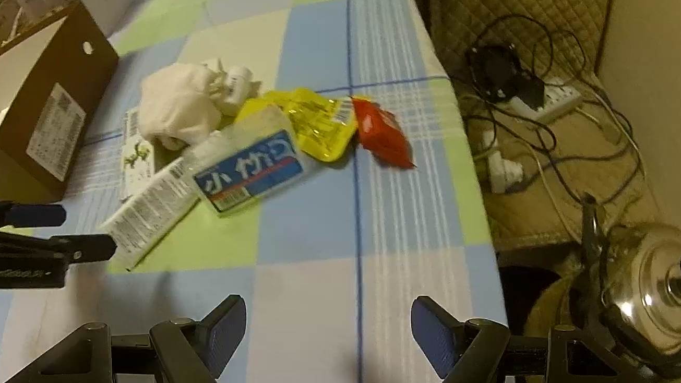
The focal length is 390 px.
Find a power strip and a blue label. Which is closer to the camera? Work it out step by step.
Power strip: at (559, 99), depth ≈ 66.4 cm
Blue label: at (270, 163), depth ≈ 29.0 cm
Depths: 29.0 < 66.4
Answer: blue label
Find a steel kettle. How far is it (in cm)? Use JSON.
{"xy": [649, 297], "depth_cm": 33.8}
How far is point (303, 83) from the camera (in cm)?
37.5
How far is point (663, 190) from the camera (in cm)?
53.3
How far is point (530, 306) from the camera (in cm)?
60.8
